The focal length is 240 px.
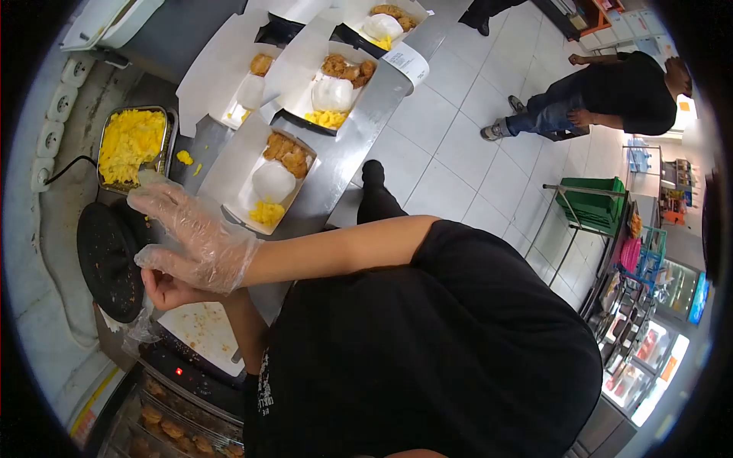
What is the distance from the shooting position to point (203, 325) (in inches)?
18.73

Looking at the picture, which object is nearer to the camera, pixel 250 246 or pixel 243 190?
pixel 250 246

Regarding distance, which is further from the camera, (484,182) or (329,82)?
(484,182)

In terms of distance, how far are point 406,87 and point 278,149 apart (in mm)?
310

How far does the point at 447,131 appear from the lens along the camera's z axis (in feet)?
4.31

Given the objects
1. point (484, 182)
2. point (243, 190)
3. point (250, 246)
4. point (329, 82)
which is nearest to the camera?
point (250, 246)

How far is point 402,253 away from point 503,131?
152.5 cm

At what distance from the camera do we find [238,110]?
1.399ft

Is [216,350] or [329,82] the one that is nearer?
[329,82]

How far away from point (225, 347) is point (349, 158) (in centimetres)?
58.8

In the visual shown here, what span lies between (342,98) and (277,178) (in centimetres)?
20.1

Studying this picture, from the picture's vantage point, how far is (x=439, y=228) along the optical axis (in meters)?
0.27

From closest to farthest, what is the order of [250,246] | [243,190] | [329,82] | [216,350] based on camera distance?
[250,246] < [329,82] < [243,190] < [216,350]

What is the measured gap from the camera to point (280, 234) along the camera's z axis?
48.7 cm

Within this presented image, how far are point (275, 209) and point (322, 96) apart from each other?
9.45 inches

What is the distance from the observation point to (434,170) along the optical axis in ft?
4.45

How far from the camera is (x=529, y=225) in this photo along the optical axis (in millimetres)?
1595

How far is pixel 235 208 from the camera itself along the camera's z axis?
1.415ft

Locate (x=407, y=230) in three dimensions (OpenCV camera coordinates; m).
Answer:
(0.049, 0.003, 0.262)

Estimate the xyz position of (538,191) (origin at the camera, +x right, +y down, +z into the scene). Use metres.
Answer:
(1.449, -0.305, 1.541)

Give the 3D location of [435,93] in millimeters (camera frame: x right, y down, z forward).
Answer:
(449, -845, 1252)

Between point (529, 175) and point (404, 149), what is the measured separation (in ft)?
3.66

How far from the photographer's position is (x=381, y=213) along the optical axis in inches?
29.73
